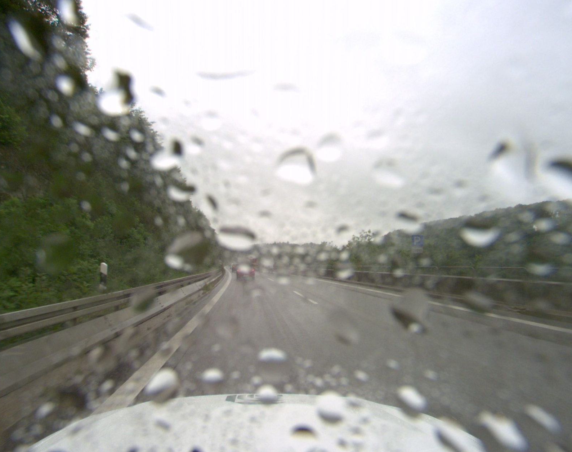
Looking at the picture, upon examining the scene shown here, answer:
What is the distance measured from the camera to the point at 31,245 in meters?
8.69

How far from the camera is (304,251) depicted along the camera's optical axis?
66027 millimetres

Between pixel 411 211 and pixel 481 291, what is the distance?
648 cm

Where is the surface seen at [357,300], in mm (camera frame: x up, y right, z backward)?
(-6369, 5925, -30170)

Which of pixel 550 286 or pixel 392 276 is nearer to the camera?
pixel 550 286

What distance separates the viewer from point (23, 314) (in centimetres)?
420

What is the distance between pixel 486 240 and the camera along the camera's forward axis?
692 inches

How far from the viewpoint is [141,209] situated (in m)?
34.8

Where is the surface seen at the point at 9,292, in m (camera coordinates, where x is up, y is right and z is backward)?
(-0.84, -3.58, -4.09)

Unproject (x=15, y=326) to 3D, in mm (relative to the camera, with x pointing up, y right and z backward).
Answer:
(-1250, -3438, -3987)

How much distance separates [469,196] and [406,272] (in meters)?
4.54

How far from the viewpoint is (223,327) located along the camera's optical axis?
8.06 meters

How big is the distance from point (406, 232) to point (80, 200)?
1682 cm

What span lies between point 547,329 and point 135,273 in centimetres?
1335

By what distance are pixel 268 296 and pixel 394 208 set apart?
7.71 meters

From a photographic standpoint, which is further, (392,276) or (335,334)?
(392,276)

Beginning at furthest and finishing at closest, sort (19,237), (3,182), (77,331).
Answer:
(3,182)
(19,237)
(77,331)

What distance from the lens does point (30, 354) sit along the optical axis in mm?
4156

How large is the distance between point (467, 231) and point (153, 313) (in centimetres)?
1527

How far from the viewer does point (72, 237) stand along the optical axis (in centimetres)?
1175

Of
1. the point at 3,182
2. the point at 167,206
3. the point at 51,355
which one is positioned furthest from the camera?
the point at 167,206

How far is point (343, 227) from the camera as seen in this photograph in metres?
31.0

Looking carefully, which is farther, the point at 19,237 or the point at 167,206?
the point at 167,206
